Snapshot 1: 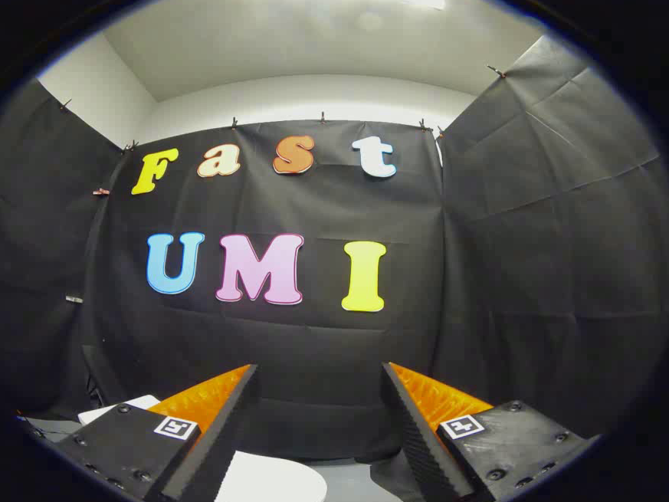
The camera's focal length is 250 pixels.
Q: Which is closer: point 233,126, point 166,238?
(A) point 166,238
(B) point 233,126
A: A
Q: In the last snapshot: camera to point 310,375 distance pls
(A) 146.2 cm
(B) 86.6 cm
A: B
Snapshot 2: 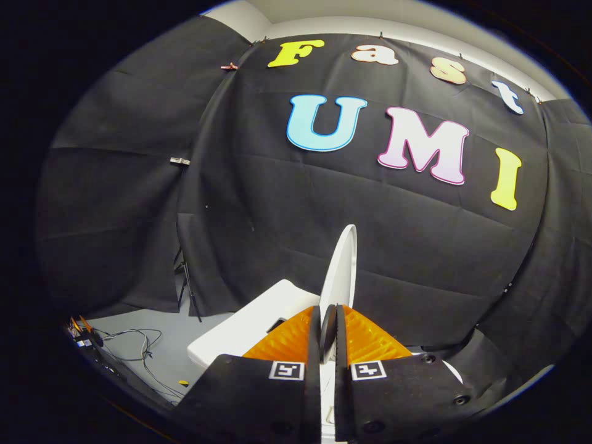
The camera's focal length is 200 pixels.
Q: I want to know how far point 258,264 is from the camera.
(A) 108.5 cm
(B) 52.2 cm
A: A
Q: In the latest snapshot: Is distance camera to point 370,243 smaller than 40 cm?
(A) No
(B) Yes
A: A
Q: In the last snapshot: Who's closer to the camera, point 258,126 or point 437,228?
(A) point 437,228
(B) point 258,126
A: A
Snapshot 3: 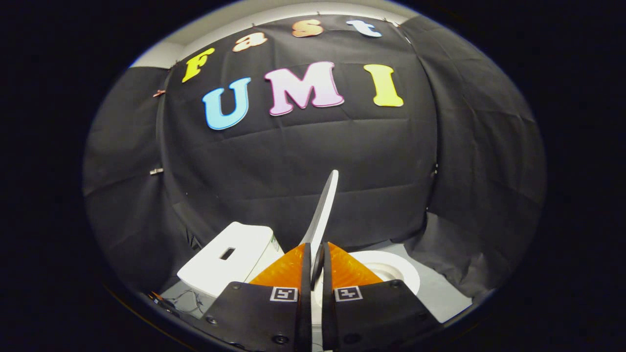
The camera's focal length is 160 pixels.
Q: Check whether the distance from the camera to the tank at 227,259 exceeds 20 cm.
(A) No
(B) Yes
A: B
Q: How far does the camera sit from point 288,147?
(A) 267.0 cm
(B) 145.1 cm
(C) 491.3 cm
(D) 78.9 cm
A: D
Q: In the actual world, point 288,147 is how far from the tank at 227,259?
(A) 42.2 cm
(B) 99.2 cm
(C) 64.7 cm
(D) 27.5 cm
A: C
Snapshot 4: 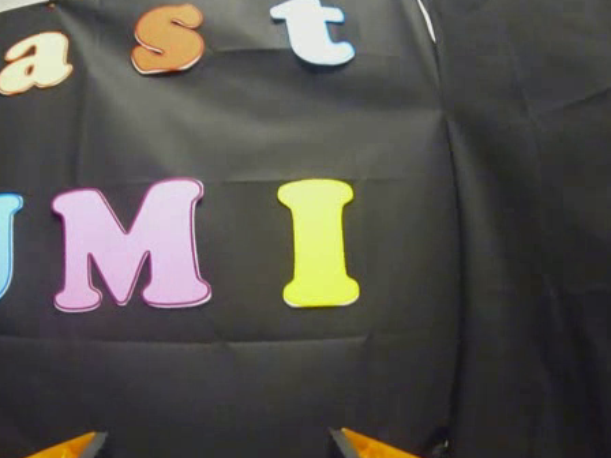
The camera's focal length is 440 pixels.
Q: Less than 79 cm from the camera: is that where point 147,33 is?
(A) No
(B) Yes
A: A
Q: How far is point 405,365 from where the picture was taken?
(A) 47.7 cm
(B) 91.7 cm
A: B
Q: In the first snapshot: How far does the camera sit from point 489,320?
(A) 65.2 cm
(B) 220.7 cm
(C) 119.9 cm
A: A
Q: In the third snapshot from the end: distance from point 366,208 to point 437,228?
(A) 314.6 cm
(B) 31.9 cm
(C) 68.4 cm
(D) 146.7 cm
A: B
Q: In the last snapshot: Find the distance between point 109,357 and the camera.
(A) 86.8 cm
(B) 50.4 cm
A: A
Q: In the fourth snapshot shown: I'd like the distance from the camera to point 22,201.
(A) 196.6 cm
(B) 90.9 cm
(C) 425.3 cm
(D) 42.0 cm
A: B
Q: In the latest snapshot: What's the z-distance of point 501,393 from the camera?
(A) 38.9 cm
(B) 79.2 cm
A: B
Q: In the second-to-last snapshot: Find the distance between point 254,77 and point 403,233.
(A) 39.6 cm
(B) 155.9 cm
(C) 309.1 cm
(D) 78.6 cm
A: B
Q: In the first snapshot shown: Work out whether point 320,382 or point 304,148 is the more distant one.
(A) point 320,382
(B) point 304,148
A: B
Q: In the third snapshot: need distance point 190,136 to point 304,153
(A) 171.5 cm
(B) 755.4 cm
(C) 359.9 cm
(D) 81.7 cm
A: D
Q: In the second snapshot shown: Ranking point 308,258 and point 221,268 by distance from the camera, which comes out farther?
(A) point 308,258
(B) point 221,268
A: B
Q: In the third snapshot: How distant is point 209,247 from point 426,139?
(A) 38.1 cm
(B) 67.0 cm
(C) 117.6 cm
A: C
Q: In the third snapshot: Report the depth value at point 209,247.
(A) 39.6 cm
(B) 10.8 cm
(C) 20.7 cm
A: A
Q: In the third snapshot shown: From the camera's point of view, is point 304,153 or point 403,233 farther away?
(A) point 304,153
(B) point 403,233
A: B
